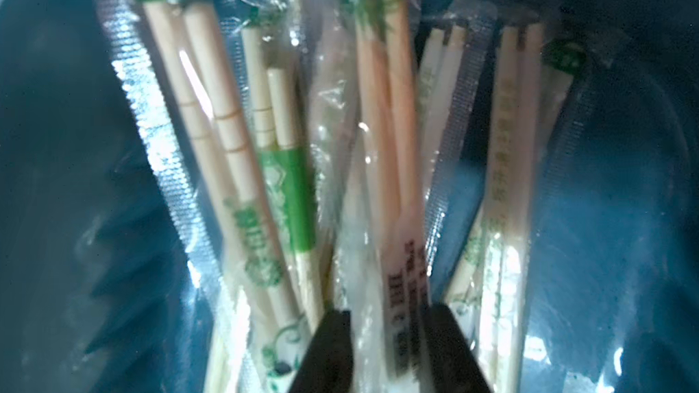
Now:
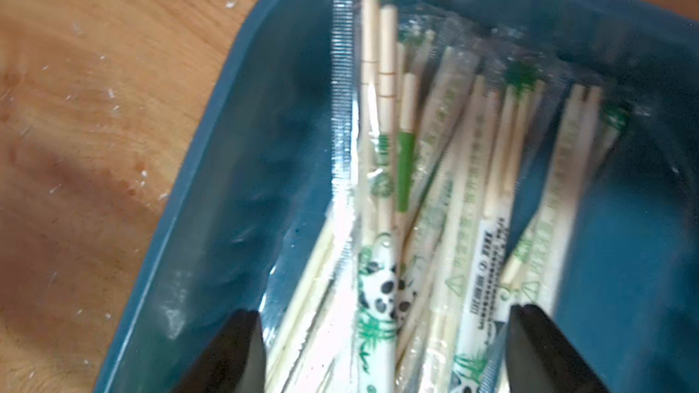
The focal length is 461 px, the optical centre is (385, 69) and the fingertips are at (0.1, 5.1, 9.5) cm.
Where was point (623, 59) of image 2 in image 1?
out of view
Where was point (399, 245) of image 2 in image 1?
[313, 313]
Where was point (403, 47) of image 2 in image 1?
[257, 33]
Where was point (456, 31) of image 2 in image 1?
out of view
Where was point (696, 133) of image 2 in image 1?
[677, 65]
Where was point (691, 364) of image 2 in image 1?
[692, 349]
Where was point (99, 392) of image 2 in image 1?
out of view
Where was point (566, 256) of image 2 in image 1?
[524, 256]
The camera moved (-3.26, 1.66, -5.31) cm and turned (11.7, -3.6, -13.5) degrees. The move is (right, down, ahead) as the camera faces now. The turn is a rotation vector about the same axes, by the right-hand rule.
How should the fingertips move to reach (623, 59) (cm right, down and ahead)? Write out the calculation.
Same point in image 1: out of view, so can't triangulate
Depth: about 14.0 cm
Right of the camera = (x - centre x) * depth / focal length = (623 - 385) * 14.0 / 461 = 7.2 cm
Down from the camera = (y - centre y) * depth / focal length = (59 - 69) * 14.0 / 461 = -0.3 cm
Offset = (right, down, depth) - fingertips = (7.2, -0.3, 14.0) - (0.1, 5.1, 9.5) = (7.1, -5.4, 4.5) cm
Between the fingers? no
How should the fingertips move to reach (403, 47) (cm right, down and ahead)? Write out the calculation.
Same point in image 1: (257, 33)
Lens distortion: small
Without the rotation = (257, 33) rotated by (-11.7, 3.6, 13.5) degrees = (288, 101)
Disparity in x = 288 - 403 = -115 px
Pixels from centre = 288 - 385 = -97 px
Depth = (focal length * move right - pixels from centre * move ahead) / disparity = (461 * (-3.26) - (-97) * (-5.31)) / (-115) = (-1502.86 - 515.07) / (-115) = -2017.93 / (-115) = 17.5 cm
Right of the camera = (x - centre x) * depth / focal length = (403 - 385) * 17.5 / 461 = 0.7 cm
Down from the camera = (y - centre y) * depth / focal length = (47 - 69) * 17.5 / 461 = -0.8 cm
Offset = (right, down, depth) - fingertips = (0.7, -0.8, 17.5) - (0.1, 5.1, 9.5) = (0.6, -5.9, 8.0) cm
Between the fingers? no
